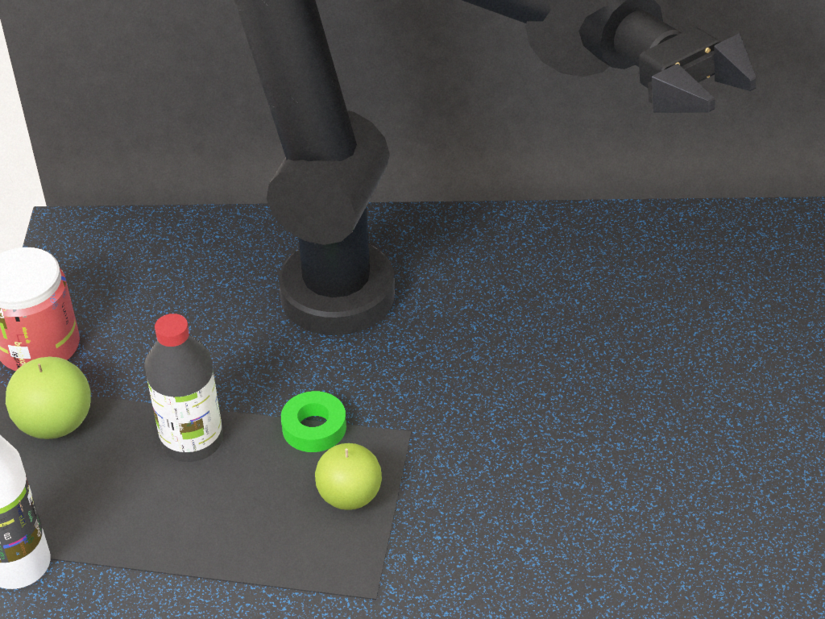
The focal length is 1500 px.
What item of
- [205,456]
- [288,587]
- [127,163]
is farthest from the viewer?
[127,163]

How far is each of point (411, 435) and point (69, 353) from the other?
0.37m

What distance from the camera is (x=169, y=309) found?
163.3 cm

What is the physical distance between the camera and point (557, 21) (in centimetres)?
141.0

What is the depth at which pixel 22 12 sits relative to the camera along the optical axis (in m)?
1.66

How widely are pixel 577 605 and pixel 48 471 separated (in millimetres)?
530

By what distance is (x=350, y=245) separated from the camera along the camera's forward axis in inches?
60.93

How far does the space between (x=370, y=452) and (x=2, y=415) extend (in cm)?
39.2

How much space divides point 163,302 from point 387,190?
1.130 feet

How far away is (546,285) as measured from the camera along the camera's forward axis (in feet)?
5.41

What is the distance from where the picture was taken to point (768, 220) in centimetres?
172.1

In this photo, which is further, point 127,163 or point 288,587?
point 127,163

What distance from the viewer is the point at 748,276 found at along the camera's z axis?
5.428 ft

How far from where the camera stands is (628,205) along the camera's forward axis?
68.66 inches

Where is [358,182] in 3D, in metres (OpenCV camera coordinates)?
(-0.054, -0.125, 1.479)

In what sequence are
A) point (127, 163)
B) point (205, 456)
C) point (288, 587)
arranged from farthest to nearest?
point (127, 163), point (205, 456), point (288, 587)

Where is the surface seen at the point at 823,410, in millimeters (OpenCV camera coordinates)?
(415, 102, 1513)

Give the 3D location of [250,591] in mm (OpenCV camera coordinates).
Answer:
(-147, 257, 1369)

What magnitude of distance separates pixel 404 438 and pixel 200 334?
0.27 meters

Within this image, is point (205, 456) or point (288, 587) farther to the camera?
point (205, 456)

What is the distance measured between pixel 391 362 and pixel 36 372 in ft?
1.18

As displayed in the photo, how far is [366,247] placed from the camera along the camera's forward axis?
157.9 centimetres

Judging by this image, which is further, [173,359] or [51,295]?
[51,295]
